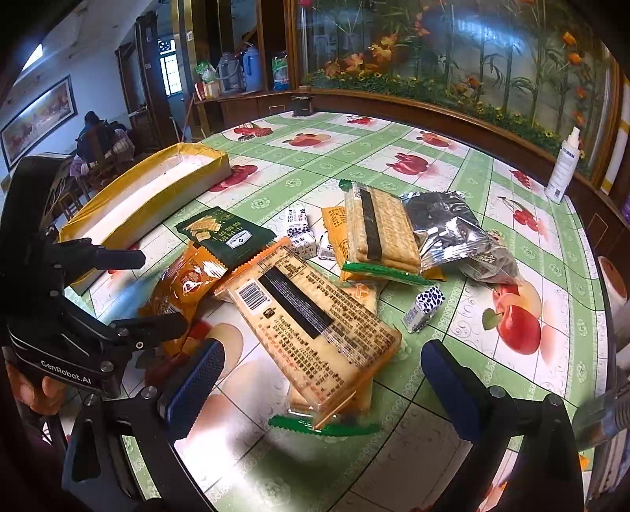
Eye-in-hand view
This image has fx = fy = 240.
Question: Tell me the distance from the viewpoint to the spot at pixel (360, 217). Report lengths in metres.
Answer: 0.163

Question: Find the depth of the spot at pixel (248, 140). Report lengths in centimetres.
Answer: 45.5

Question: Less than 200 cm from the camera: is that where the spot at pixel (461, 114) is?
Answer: Yes.

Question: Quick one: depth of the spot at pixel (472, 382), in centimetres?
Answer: 7.0

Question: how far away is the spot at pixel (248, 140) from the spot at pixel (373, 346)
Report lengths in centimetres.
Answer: 50.5

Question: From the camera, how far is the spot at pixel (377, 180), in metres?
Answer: 0.305

